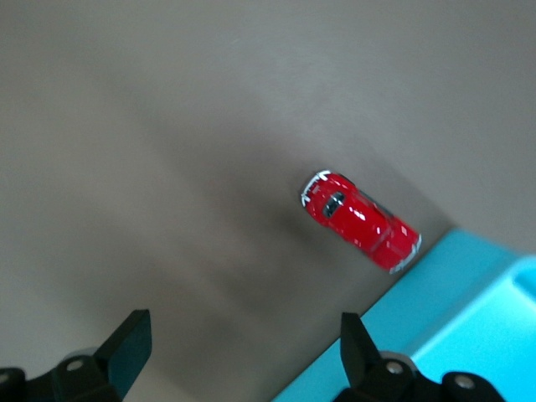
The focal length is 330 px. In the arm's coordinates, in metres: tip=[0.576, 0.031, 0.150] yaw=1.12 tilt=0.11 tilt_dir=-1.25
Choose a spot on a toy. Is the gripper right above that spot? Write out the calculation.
Toy: at (362, 223)
Going straight down, the gripper lands at: (270, 232)
Offset right in the image ≈ 0.079 m
Offset up in the image ≈ 0.020 m
Image right, in the arm's axes = (cos(yaw), sin(yaw)) = (cos(1.12), sin(1.12)) = (0.436, 0.900)
Image up, in the arm's axes = (-sin(yaw), cos(yaw)) = (-0.900, 0.436)
Move = offset right * image right + offset up * image up = 0.079 * (0.436, 0.900) + 0.020 * (-0.900, 0.436) = (0.016, 0.080) m
Target = tip + move = (0.576, 0.031) + (0.016, 0.080) = (0.592, 0.111) m
Length of the move = sqrt(0.016^2 + 0.080^2) = 0.082 m
Lined up (within 0.02 m)? 0.082 >= 0.02, so no
